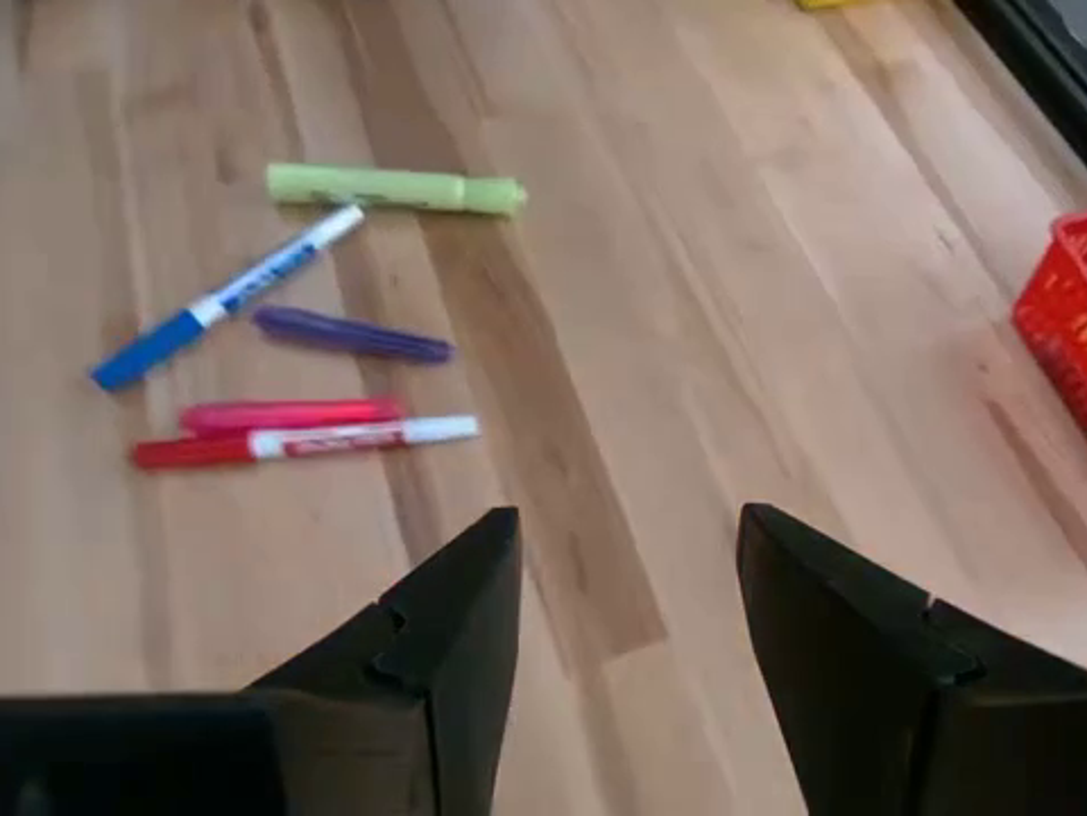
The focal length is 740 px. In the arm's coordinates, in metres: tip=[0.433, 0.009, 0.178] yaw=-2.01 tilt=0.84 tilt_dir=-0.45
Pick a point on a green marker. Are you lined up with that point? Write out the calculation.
Green marker: pixel (300, 182)
Going straight down, the gripper lands at: (591, 687)
Error right in the image ≈ -0.137 m
Error up in the image ≈ 0.223 m
Image right, in the arm's axes = (cos(yaw), sin(yaw)) = (cos(-2.01), sin(-2.01)) = (-0.425, -0.905)
Image up, in the arm's axes = (-sin(yaw), cos(yaw)) = (0.905, -0.425)
Move = error right * image right + error up * image up = -0.137 * (-0.425, -0.905) + 0.223 * (0.905, -0.425) = (0.260, 0.029) m
New position = tip + move = (0.433, 0.009) + (0.260, 0.029) = (0.693, 0.038) m
Distance to move = sqrt(0.260^2 + 0.029^2) = 0.262 m
Lined up (within 0.02 m)? 0.262 >= 0.02, so no
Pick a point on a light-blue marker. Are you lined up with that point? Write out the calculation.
Light-blue marker: pixel (159, 343)
Going straight down, the gripper lands at: (591, 687)
Error right in the image ≈ -0.183 m
Error up in the image ≈ 0.134 m
Image right, in the arm's axes = (cos(yaw), sin(yaw)) = (cos(-2.01), sin(-2.01)) = (-0.425, -0.905)
Image up, in the arm's axes = (-sin(yaw), cos(yaw)) = (0.905, -0.425)
Move = error right * image right + error up * image up = -0.183 * (-0.425, -0.905) + 0.134 * (0.905, -0.425) = (0.199, 0.109) m
New position = tip + move = (0.433, 0.009) + (0.199, 0.109) = (0.632, 0.118) m
Distance to move = sqrt(0.199^2 + 0.109^2) = 0.227 m
Lined up (within 0.02 m)? 0.227 >= 0.02, so no
